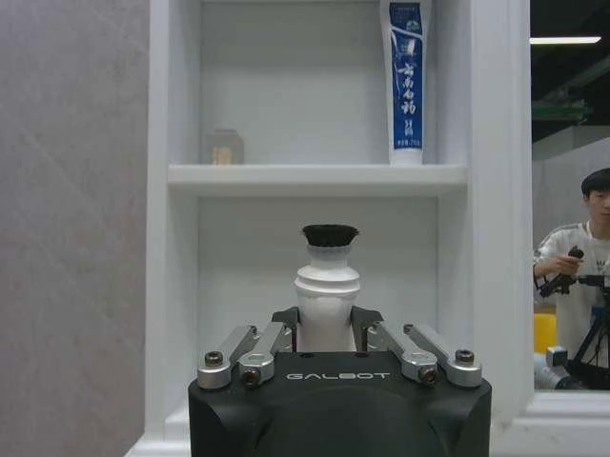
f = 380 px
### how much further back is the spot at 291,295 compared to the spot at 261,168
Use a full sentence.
The depth of the spot at 291,295 exceeds that of the spot at 261,168 by 7.7 cm.

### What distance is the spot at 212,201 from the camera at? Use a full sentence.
From the viewpoint of this photo, the spot at 212,201 is 40.4 cm away.

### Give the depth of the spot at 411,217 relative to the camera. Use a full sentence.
The camera is separated from the spot at 411,217 by 40.4 cm.

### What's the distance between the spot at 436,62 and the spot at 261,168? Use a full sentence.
The straight-line distance between the spot at 436,62 and the spot at 261,168 is 21.7 cm.

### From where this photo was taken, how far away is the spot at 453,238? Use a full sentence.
The distance from the camera to the spot at 453,238 is 35.2 cm.

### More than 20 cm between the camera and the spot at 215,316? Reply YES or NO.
YES

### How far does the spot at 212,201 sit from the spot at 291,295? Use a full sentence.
In the real scene, the spot at 291,295 and the spot at 212,201 are separated by 13.3 cm, point to point.

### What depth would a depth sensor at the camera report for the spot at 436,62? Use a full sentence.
In camera coordinates, the spot at 436,62 has a depth of 38.1 cm.

